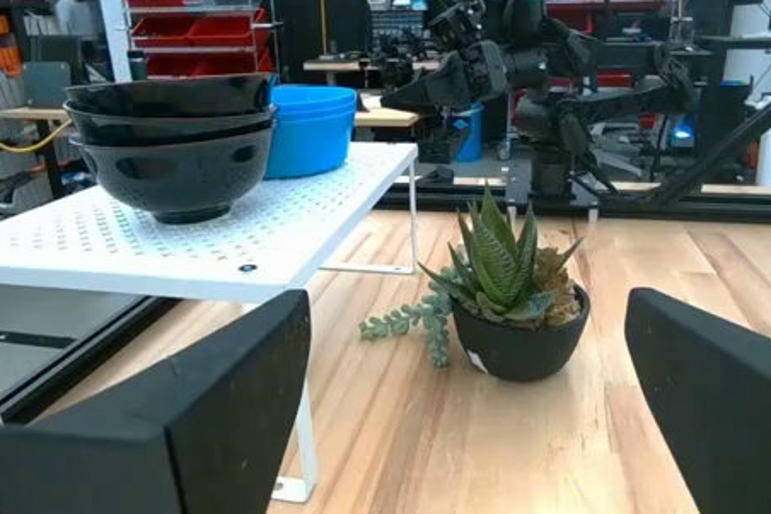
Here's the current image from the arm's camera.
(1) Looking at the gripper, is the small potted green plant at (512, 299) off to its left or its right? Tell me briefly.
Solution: Right!
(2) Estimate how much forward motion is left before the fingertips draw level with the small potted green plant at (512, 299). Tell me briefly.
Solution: About 9.3 inches.
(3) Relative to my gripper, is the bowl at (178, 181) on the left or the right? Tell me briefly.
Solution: It's left for the bowl at (178, 181).
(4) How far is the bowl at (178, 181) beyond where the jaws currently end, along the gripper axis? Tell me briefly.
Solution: The bowl at (178, 181): 7.8 inches.
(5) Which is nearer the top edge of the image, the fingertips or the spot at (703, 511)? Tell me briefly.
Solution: The fingertips are nearer the top of the image than the spot at (703, 511).
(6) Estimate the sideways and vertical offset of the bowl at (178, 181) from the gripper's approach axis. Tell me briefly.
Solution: It's 5.8 inches left and 1.1 inches down.
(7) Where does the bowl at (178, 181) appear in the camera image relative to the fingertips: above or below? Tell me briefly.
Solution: The bowl at (178, 181) appears above the fingertips in the camera image.
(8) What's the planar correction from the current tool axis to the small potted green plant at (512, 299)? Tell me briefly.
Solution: Move the gripper 1.9 inches right and 4.8 inches down.
